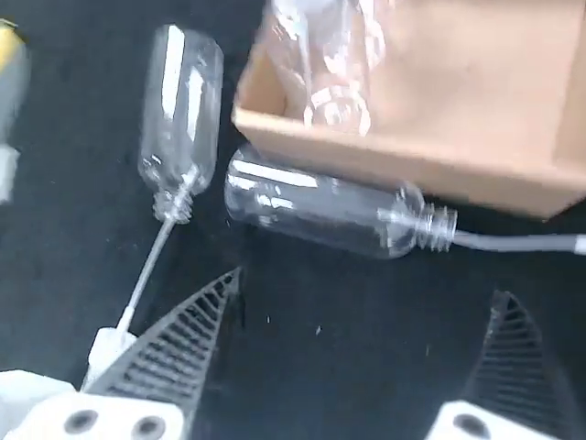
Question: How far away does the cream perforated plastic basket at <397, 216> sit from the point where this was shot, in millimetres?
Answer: no cream perforated plastic basket visible

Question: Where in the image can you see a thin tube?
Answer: <518, 241>

